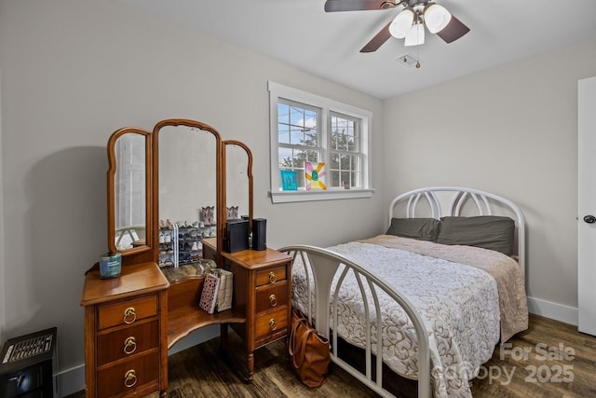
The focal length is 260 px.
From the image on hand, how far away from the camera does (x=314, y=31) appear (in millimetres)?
2084

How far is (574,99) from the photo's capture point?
233 cm

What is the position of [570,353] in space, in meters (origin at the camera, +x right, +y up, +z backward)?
(2.03, -1.15, -1.95)

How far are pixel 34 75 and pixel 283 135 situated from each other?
1857 millimetres

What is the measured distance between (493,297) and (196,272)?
2145 mm

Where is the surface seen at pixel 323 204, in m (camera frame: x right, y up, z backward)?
(0.29, -0.06, -3.00)

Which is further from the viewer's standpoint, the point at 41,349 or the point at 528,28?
the point at 528,28

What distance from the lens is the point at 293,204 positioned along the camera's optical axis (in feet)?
8.89

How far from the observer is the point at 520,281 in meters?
2.29

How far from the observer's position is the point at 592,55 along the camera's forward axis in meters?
2.24

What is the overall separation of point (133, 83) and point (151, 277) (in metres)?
1.33

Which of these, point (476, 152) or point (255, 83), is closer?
point (255, 83)

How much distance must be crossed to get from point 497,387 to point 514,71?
9.24 ft

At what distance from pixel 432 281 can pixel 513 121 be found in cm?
205

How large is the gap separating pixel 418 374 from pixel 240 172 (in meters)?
1.68

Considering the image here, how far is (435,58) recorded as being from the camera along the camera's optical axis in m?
2.53

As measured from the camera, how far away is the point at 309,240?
2.86m

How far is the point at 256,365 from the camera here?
1840 millimetres

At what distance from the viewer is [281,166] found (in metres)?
2.79

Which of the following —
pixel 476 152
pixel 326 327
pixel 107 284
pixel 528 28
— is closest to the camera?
pixel 107 284

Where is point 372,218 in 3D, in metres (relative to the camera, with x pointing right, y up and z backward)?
(1.04, -0.27, -3.64)

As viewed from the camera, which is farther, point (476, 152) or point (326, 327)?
point (476, 152)

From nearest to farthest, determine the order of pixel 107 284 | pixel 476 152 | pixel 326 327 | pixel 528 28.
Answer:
pixel 107 284 → pixel 326 327 → pixel 528 28 → pixel 476 152
